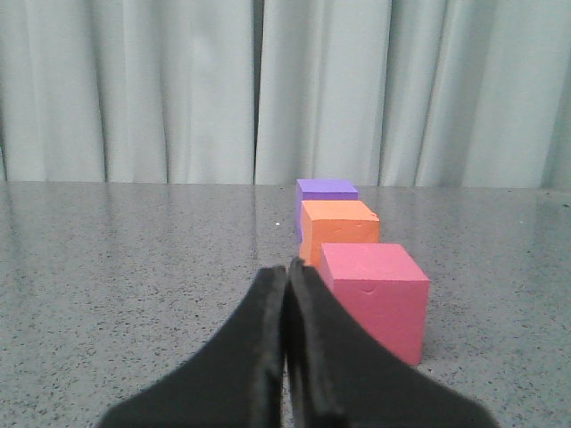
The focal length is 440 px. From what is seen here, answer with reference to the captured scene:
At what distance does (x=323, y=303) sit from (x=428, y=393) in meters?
0.034

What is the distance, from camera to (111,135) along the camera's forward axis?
0.713 m

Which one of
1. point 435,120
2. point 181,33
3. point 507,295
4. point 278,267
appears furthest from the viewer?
point 435,120

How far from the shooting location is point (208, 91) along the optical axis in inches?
27.13

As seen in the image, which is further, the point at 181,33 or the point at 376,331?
the point at 181,33

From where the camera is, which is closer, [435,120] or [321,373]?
[321,373]

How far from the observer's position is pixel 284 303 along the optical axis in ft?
0.351

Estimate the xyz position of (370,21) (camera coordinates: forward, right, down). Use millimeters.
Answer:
(656, 126, -257)

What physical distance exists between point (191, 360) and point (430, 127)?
71.2cm

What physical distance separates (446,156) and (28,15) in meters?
0.679

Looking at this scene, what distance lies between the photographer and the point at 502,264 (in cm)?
44.2

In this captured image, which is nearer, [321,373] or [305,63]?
[321,373]

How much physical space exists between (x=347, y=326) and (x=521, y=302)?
34.0 centimetres

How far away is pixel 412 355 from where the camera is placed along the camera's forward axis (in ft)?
0.923

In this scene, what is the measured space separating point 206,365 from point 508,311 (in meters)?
0.344

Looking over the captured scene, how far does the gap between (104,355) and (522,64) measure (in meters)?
0.722

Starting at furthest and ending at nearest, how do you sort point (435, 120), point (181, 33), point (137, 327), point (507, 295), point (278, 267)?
1. point (435, 120)
2. point (181, 33)
3. point (507, 295)
4. point (137, 327)
5. point (278, 267)

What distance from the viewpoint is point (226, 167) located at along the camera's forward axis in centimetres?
72.8

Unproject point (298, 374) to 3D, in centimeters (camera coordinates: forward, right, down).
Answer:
(8.9, 0.2, 3.7)

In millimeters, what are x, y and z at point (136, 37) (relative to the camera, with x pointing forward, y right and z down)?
(653, -221, -233)

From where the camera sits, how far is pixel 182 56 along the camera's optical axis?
26.64 inches

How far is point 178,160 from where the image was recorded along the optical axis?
72.5 centimetres

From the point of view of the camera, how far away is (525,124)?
0.736m
